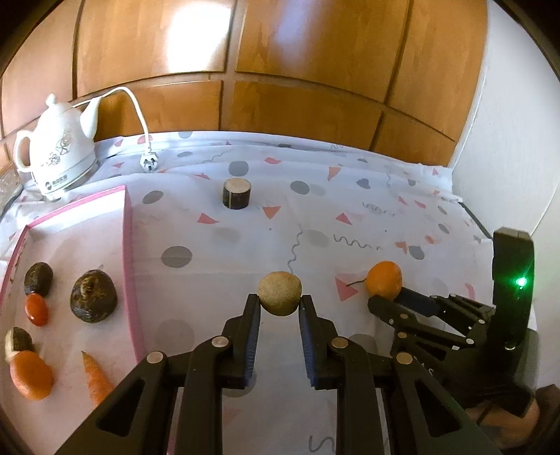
**For this image, determine the depth of the point at 257,244.
[1] 0.39 meters
[2] 0.22 meters**
2

**does the point at 162,163 sit closer to the lens than the point at 450,217 does
[1] Yes
[2] No**
1

**distance camera the point at 430,144
[1] 1.00 meters
[2] 0.26 meters
[3] 0.51 meters**
3

**Which is farther from the spot the photo was taken from, the point at 379,260 or the point at 399,137?
[1] the point at 399,137
[2] the point at 379,260**
1

**How far is the point at 450,217 from the point at 399,137?
[1] 0.15 meters
[2] 0.05 meters
[3] 0.09 meters
[4] 0.26 meters**
4

**Does the point at 219,242 fall at a range of less than 0.28 meters from the camera?
[1] Yes
[2] No**
1

**Determine the distance from the point at 257,244 to the point at 379,260.
[1] 0.21 meters
[2] 0.15 meters**
2

**Roughly how far is the point at 430,144 from the point at 219,242 in the actual scene?
[1] 1.50 meters
[2] 0.15 meters
[3] 0.70 meters
[4] 0.32 meters**
3

